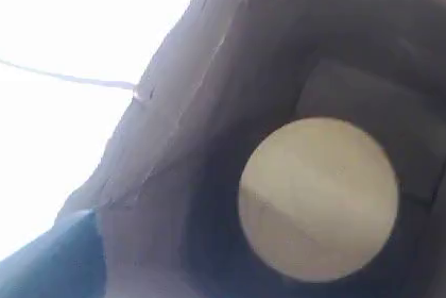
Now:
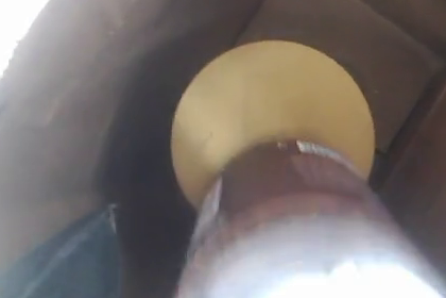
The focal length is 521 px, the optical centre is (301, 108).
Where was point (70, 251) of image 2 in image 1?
on the gripper
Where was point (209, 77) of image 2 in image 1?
[259, 161]
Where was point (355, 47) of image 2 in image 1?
[383, 116]
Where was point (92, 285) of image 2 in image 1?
on the gripper
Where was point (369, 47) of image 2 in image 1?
[395, 113]
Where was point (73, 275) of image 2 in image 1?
on the gripper
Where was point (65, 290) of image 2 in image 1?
on the gripper
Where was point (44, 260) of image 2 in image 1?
on the gripper
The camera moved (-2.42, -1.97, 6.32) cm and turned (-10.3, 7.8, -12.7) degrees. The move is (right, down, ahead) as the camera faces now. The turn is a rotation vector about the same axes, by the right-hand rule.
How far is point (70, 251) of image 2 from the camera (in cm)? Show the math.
In image 1: it moves with the camera, so can't triangulate
Estimated depth ≈ 9.6 cm
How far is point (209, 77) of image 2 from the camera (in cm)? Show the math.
In image 1: (259, 161)
Lens distortion: small
Corrected for the turn = (259, 161) rotated by (10.3, -7.8, 12.7) degrees = (186, 49)
Parallax in y = 49 - 77 = -28 px
Pixels from centre = 49 - 108 = -59 px
Depth = (focal length * move down - pixels from centre * move ahead) / parallax = (521 * (-1.97) - (-59) * 6.32) / (-28) = (-1026.37 - (-372.88)) / (-28) = -653.49 / (-28) = 23.3 cm
